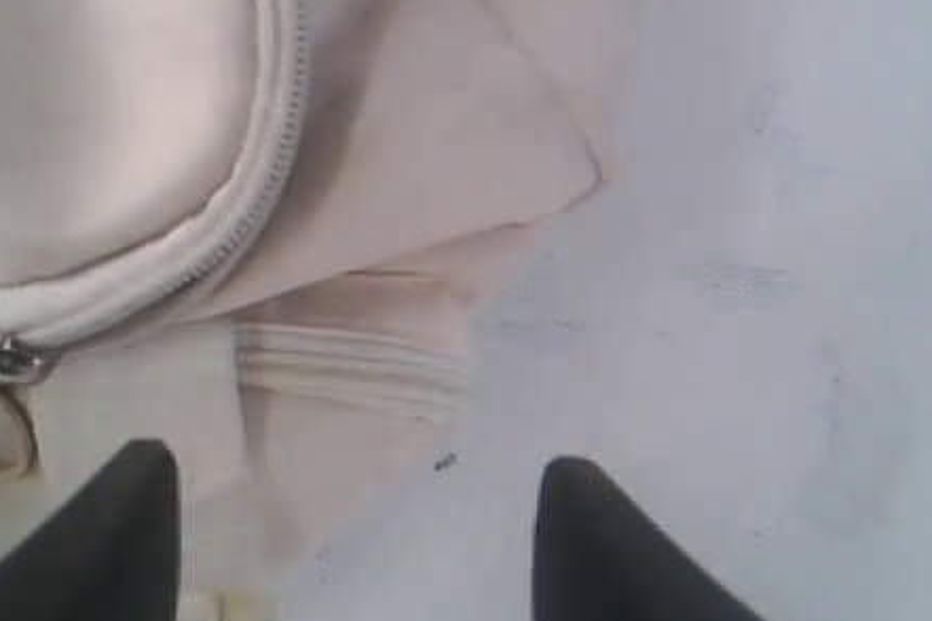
Is the gripper going to be short of the bag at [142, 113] even after moving 100 millimeters in the direction it points?
[A] Yes [B] No
B
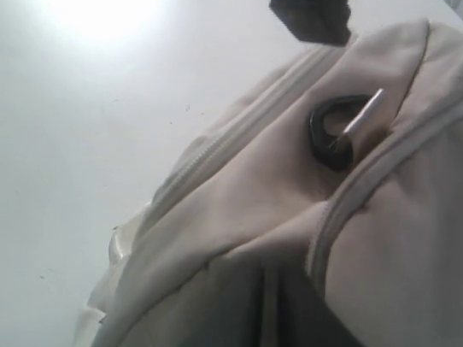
Is the gripper going to be short of the bag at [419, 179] even after moving 50 millimeters in the direction it points?
[A] No [B] Yes
A
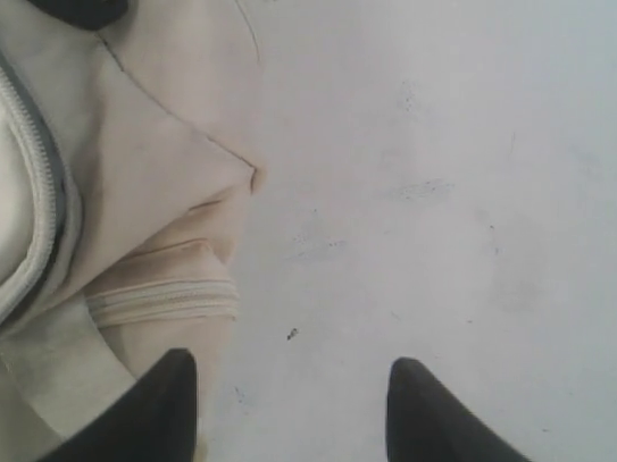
Is the gripper going to be short of the bag at [94, 165] even after moving 30 millimeters in the direction it points?
[A] No [B] Yes
B
